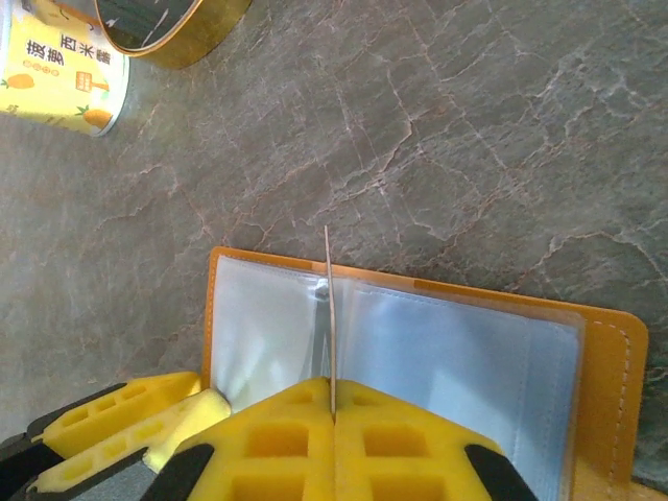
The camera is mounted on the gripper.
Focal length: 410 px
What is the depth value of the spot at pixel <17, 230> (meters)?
I'd estimate 0.385 meters.

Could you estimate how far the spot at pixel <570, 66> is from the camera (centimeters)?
It's 10.7 centimeters away.

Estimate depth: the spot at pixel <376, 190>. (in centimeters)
I'd say 14.2 centimeters.

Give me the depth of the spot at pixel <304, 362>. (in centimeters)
I'd estimate 14.8 centimeters.

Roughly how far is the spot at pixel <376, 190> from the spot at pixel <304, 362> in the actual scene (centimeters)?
Around 6.7 centimeters, point to point.

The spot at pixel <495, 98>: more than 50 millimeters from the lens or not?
yep

